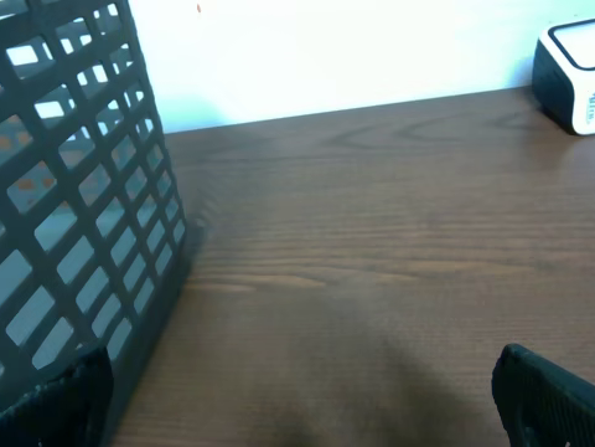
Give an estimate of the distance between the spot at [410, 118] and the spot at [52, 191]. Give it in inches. about 17.5 inches
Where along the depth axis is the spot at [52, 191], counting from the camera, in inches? about 7.6 inches
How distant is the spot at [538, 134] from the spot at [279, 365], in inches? about 15.0 inches
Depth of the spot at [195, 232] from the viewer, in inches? about 16.1 inches
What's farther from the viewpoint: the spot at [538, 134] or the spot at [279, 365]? the spot at [538, 134]
